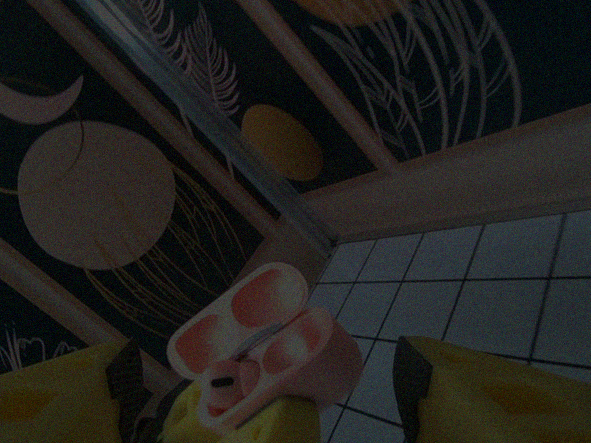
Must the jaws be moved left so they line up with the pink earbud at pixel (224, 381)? Yep
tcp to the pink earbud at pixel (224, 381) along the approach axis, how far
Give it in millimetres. 30 mm
